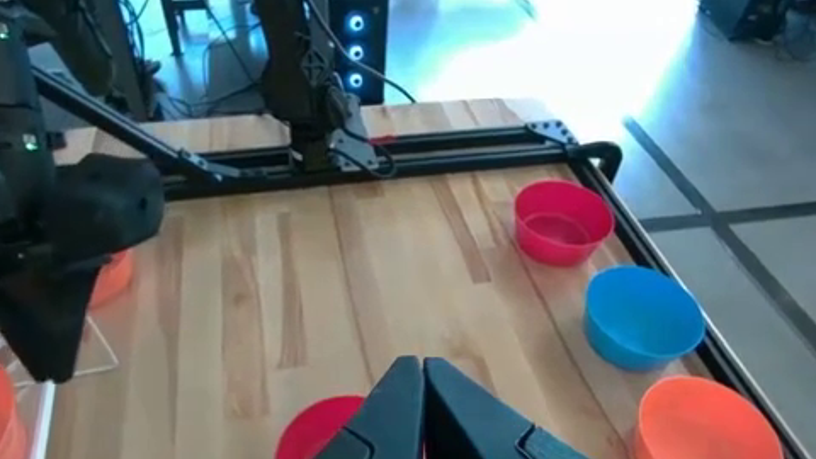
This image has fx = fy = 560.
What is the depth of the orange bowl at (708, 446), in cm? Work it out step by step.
True span ≈ 12.4 cm
Opposite edges: (634, 435), (776, 435)
Span in pixels = 776 - 634 = 142 px
Depth = focal length * true span / span in pixels = 560 * 12.4 / 142 = 48.9 cm
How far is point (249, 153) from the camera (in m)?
0.758
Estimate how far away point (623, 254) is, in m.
0.686
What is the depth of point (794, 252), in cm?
201.2
